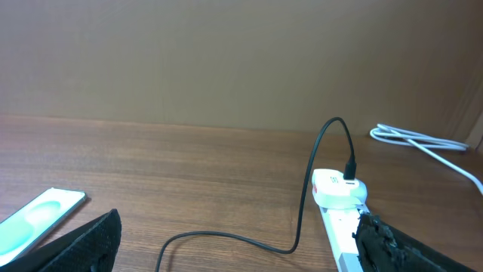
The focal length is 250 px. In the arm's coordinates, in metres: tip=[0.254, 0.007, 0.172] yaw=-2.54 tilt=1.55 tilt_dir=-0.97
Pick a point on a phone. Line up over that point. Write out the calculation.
Phone: pixel (26, 227)
Spot straight below the gripper: below the picture
Error right in the picture ~ -0.264 m
Error up in the picture ~ 0.157 m
Picture right, in the arm's axes = (cos(yaw), sin(yaw)) = (cos(-2.54), sin(-2.54)) = (-0.824, -0.566)
Picture up, in the arm's axes = (-sin(yaw), cos(yaw)) = (0.566, -0.824)
Move = error right * picture right + error up * picture up = -0.264 * (-0.824, -0.566) + 0.157 * (0.566, -0.824) = (0.306, 0.020) m
Target = tip + move = (0.254, 0.007) + (0.306, 0.020) = (0.560, 0.027) m
Distance to move = sqrt(0.306**2 + 0.020**2) = 0.307 m
Lined up to begin with (within 0.02 m)? 0.307 >= 0.02, so no
